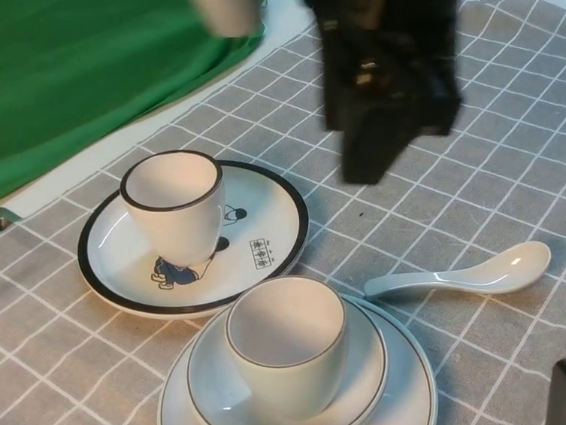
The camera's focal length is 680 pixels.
Is it the case that the black-rimmed white cup at (174, 207) lies farther from the camera than the spot at pixel (548, 7)? Write "NOT_FOUND" for anything that's not in the picture.

no

What's the depth to the spot at pixel (71, 368)? Round it.

51 centimeters

